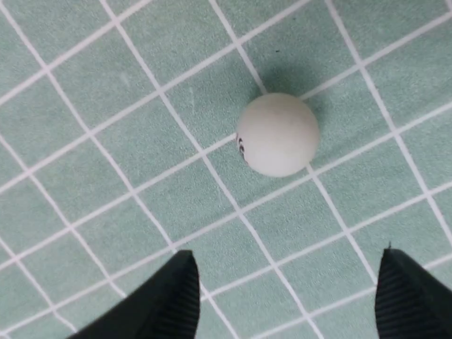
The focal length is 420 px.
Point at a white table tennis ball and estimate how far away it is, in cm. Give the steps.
Location: (277, 132)
Endpoints: (277, 93), (277, 176)
Apparent size = 176 - 93 = 83 px
Real size ≈ 3.8 cm
Depth = focal length × real size / apparent size = 420 × 3.8 / 83 = 19.2 cm
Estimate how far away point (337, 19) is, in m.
0.20
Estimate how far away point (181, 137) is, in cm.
22.9
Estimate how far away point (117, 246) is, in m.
0.26
